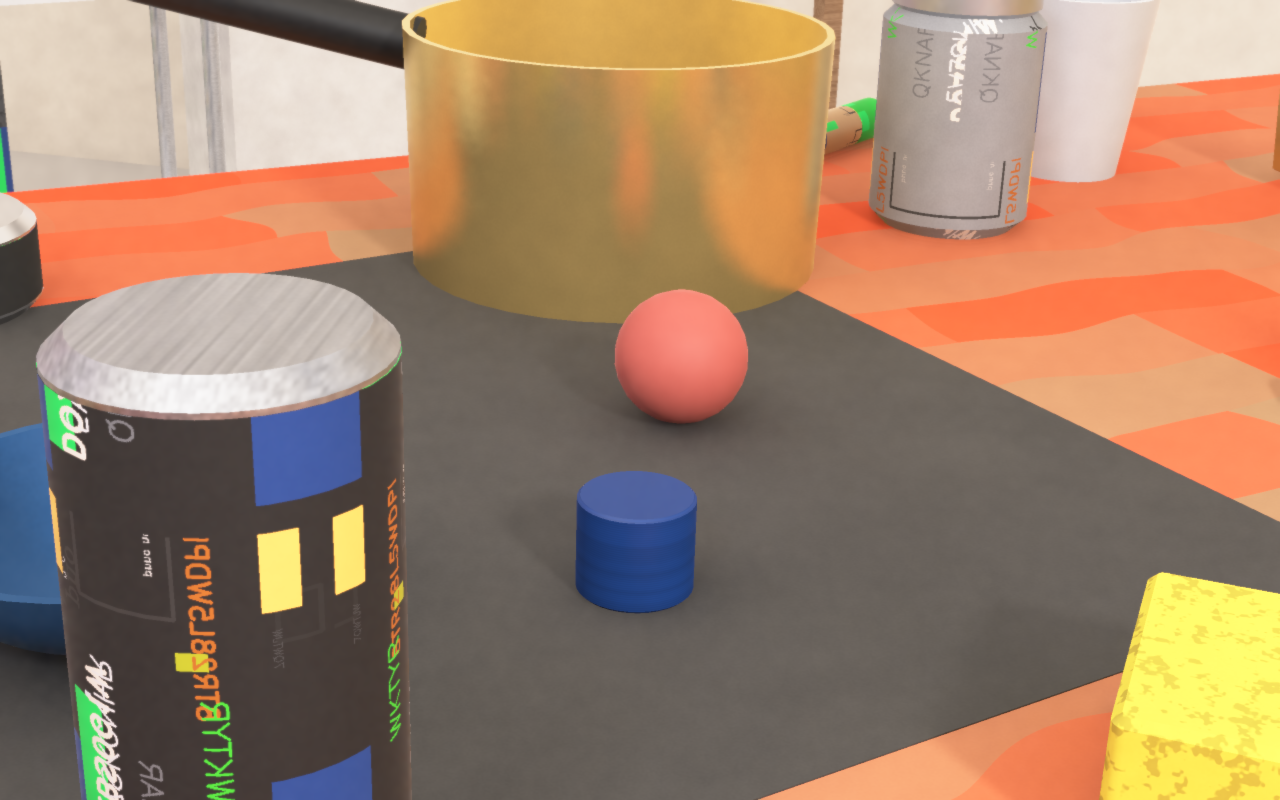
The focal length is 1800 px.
1. Is it the case that the ball at (681, 356) lies farther from the camera than the cylinder at (635, 541)? (Y/N)
Y
2. the camera and the pot at (593, 144) more than 400 millimeters apart? (Y/N)
Y
3. Range to the spot at pixel (999, 759)?
Around 407 millimeters.
4. Give the depth of the spot at pixel (299, 91) relative to the camera.
It's 1932 millimeters away.
5. Of the spot at pixel (1277, 587) and the spot at pixel (343, 334), which one is farther from the camera?
The spot at pixel (1277, 587) is further away.
